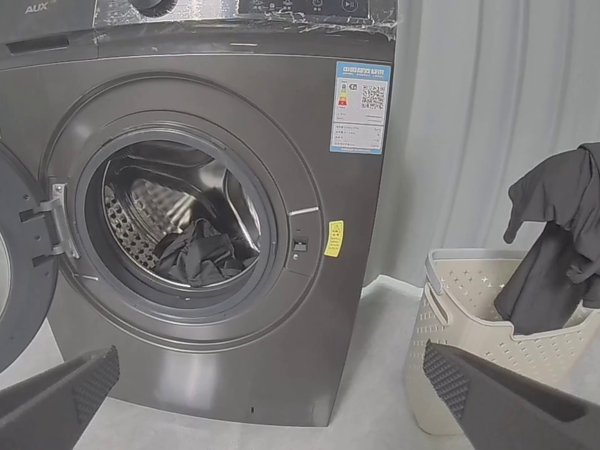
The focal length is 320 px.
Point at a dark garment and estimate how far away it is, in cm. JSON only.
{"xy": [200, 256], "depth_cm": 58.4}
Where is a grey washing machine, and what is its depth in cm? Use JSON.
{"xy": [175, 196], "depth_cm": 75.5}
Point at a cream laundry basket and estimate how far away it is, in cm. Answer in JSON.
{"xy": [458, 313], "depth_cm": 49.0}
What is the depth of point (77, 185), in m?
0.459
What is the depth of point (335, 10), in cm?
33.8
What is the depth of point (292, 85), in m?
0.378
